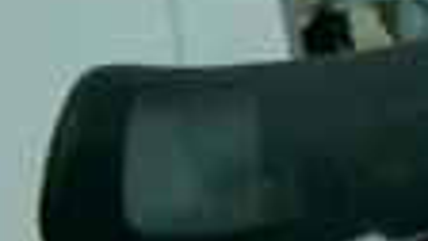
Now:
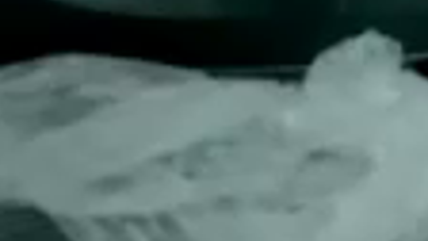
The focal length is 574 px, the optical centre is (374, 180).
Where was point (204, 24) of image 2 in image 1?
[255, 232]
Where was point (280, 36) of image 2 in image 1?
[312, 231]
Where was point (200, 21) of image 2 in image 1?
[252, 230]
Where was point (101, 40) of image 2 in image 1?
out of view
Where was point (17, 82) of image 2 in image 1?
out of view
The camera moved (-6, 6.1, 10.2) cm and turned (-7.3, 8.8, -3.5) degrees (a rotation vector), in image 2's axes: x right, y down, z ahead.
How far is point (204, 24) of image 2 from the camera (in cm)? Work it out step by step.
Match in image 1: (255, 232)
Lens distortion: too large to triangulate
Depth ≈ 27.7 cm
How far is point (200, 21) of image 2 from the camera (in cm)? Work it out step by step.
Match in image 1: (252, 230)
Lens distortion: too large to triangulate
Depth ≈ 27.6 cm
